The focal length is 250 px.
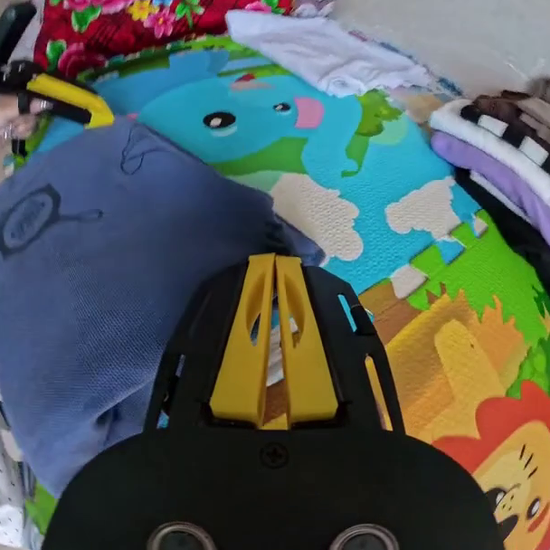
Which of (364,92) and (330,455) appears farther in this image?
(364,92)

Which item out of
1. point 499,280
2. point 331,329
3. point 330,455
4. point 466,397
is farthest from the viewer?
point 499,280

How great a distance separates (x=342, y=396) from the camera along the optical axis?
0.207 feet

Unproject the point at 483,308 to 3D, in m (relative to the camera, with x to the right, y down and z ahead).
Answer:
(0.215, 0.038, 0.210)

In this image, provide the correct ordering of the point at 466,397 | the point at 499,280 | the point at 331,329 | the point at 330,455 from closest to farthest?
the point at 330,455
the point at 331,329
the point at 466,397
the point at 499,280

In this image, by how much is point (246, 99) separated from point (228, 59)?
173 millimetres

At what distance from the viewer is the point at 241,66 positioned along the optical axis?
36.8 centimetres

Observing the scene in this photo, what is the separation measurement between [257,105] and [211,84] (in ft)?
0.34

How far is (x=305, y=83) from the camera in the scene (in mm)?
350

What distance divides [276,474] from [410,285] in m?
0.22

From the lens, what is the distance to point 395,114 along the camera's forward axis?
33.5 cm

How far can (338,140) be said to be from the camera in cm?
29.4

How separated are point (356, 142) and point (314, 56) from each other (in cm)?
24.1

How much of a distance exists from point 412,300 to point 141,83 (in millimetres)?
525

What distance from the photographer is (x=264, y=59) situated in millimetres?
385

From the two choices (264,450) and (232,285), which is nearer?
(264,450)

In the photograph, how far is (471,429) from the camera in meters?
0.16

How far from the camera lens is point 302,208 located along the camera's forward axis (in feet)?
0.81

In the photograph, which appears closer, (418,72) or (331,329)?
(331,329)

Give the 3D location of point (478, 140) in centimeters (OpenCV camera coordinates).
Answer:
(26.8, -17.1, 24.1)

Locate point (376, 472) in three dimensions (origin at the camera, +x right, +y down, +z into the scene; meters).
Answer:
(0.021, 0.042, 0.042)

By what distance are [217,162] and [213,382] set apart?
25.8 cm

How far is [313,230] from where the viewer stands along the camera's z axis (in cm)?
23.8
